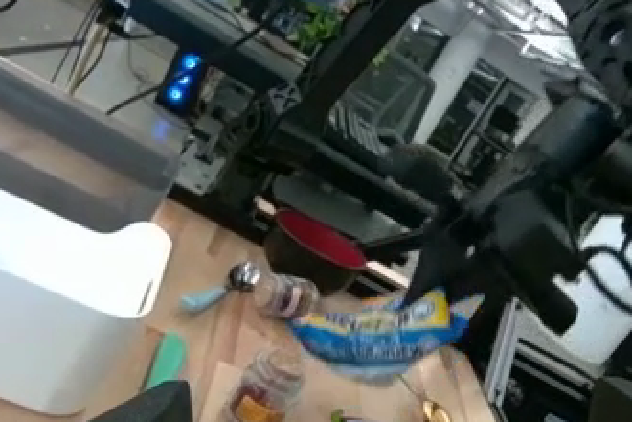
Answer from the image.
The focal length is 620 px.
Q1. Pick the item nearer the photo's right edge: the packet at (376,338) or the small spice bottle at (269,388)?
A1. The packet

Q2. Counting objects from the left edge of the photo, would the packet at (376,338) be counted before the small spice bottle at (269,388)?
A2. No

